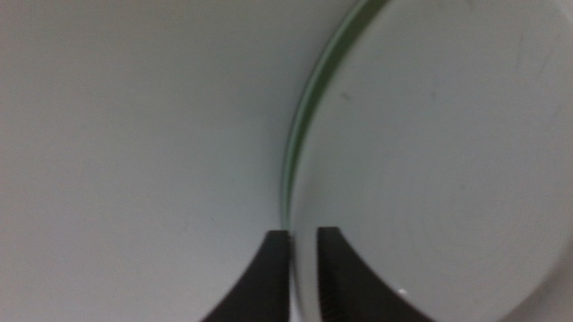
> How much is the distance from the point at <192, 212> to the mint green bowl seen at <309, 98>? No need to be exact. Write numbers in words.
six centimetres
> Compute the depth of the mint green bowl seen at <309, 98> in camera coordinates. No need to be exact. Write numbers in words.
fifteen centimetres
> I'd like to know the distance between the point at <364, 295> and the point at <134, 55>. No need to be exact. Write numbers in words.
ten centimetres
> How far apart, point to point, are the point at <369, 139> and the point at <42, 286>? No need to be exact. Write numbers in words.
thirteen centimetres
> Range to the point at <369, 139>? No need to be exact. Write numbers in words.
fifteen centimetres
